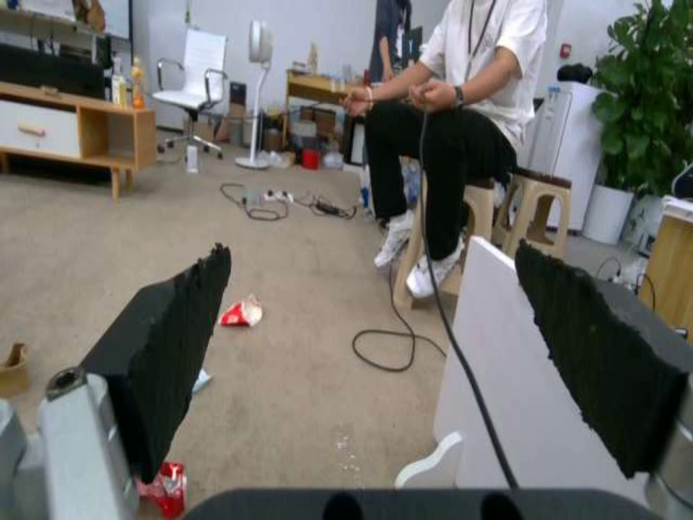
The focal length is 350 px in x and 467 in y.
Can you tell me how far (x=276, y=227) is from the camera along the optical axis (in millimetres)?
2090

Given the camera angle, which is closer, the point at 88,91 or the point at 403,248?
the point at 403,248

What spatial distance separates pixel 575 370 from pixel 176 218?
2.108 metres

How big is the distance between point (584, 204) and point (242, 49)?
4202 millimetres

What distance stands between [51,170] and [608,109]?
4.307 m

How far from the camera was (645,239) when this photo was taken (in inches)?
133.53

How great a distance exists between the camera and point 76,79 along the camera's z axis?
2032 mm

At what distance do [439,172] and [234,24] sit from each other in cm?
432.4

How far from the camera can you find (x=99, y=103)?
6.442ft

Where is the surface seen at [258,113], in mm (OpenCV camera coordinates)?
(-869, -1071, 3412)

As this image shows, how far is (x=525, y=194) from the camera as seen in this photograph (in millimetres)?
2169

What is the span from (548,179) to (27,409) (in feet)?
8.244

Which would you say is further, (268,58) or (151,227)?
(268,58)

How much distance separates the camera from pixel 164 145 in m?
3.488

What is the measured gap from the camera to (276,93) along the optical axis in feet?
15.595

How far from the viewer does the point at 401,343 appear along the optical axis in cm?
126.2

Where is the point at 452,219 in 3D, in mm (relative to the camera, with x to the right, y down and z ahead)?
(369, -108, 1240)

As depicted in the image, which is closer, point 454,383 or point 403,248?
point 454,383

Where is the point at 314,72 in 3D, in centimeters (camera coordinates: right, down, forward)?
(-40.2, -166.8, 416.8)

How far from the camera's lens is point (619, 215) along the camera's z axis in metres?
3.364

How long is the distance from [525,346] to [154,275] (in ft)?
4.286

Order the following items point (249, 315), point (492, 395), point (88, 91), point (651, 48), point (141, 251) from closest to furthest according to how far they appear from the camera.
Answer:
point (492, 395), point (249, 315), point (141, 251), point (88, 91), point (651, 48)

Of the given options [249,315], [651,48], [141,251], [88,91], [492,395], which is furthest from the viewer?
[651,48]
